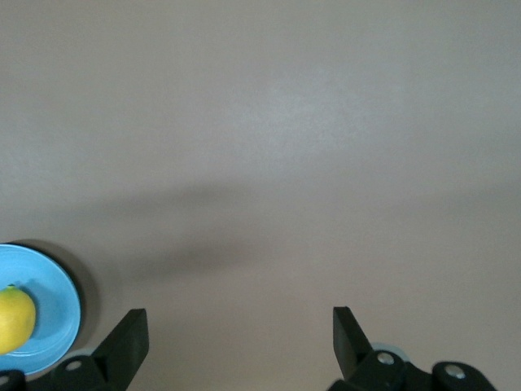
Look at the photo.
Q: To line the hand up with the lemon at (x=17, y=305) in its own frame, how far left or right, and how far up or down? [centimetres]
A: 32.8 centimeters to the left, then 12.3 centimeters down
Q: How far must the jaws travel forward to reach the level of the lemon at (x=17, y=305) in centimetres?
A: roughly 26.1 centimeters
